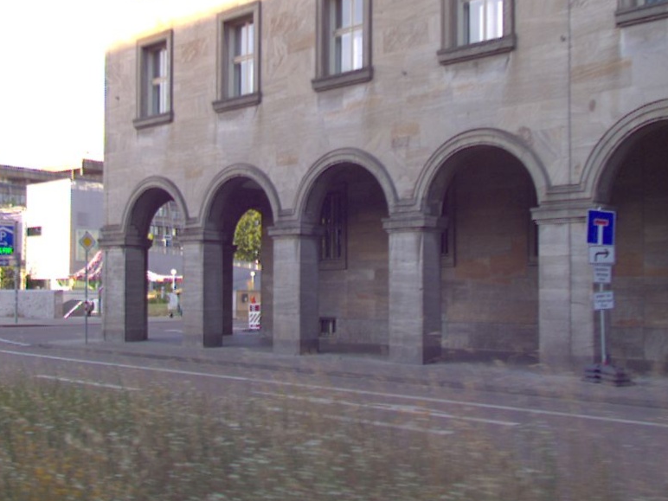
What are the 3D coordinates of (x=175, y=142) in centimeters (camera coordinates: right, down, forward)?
(-449, -296, 2418)

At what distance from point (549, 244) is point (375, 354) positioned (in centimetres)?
510

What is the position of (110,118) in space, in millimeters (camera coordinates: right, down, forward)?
(-6862, -3954, 26274)

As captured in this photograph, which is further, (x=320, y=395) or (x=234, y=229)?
(x=234, y=229)

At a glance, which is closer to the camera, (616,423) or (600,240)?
(616,423)

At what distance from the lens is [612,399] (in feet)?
45.6

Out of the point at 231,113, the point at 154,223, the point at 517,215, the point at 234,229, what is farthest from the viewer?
the point at 234,229

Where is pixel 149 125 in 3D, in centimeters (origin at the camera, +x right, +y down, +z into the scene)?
(-534, -349, 2478)

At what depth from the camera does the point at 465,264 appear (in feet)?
71.5

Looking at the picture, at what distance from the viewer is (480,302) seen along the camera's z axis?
2147 centimetres

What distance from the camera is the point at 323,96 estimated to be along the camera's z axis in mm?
20480

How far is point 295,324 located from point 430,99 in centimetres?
618

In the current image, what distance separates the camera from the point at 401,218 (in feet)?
61.8

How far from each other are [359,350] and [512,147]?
8338mm

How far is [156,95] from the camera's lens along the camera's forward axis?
2569 centimetres

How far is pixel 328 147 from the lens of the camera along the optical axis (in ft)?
66.6

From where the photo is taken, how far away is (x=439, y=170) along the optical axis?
1826cm

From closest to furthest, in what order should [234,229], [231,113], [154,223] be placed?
[231,113] < [154,223] < [234,229]

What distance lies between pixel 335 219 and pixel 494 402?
38.6ft

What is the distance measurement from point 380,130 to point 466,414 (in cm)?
846

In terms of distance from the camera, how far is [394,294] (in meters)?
23.2

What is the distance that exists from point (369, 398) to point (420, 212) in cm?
531

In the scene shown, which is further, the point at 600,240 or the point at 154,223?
the point at 154,223
